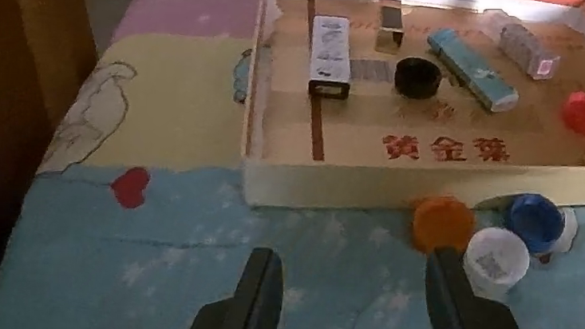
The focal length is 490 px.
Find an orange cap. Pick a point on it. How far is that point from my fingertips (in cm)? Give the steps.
Where the fingertips would meet: pixel (356, 262), depth ~ 13.1 cm
Orange cap: pixel (443, 221), depth ~ 23.1 cm
Ahead = object depth - fingertip depth = 23.1 - 13.1 = 10.0 cm
Right of the fingertips ~ 4.1 cm
Down from the fingertips ~ 0.7 cm
Straight-line distance = sqrt(ahead**2 + right**2 + down**2) = sqrt(10.0**2 + 4.1**2 + 0.7**2) = 10.8 cm
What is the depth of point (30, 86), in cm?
23.3
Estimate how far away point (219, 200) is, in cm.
23.3
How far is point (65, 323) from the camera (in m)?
0.17
